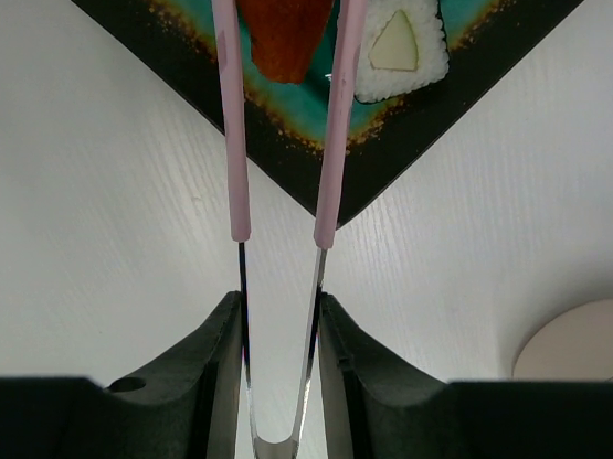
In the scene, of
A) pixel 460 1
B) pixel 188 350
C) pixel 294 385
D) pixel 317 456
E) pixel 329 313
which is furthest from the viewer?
pixel 317 456

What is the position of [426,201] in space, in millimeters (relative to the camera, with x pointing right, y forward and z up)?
(67, 245, 16)

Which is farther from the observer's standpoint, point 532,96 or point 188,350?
point 532,96

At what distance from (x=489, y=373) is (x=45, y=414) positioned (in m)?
0.320

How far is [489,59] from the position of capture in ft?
0.639

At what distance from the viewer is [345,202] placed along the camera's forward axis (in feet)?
0.709

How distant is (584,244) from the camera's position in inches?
10.29

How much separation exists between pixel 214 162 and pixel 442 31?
124mm

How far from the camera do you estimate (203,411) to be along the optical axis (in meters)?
0.060

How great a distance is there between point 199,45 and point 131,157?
0.073 metres

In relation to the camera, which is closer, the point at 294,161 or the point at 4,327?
the point at 294,161

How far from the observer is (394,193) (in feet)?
0.794

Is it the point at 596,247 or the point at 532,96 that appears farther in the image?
the point at 596,247

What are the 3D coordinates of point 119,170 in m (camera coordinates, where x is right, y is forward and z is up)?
(-0.100, 0.229, 0.032)

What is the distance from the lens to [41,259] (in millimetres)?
248

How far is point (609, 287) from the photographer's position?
0.275m

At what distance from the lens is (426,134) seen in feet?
0.668

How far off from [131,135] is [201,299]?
105 millimetres

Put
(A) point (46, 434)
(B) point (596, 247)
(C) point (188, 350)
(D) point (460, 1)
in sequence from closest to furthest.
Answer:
(A) point (46, 434) → (C) point (188, 350) → (D) point (460, 1) → (B) point (596, 247)

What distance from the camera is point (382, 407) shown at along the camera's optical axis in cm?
4.9

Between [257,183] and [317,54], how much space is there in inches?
2.86

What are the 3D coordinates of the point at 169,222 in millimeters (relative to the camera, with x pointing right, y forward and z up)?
(-78, 242, 4)

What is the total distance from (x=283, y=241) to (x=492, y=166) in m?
0.122
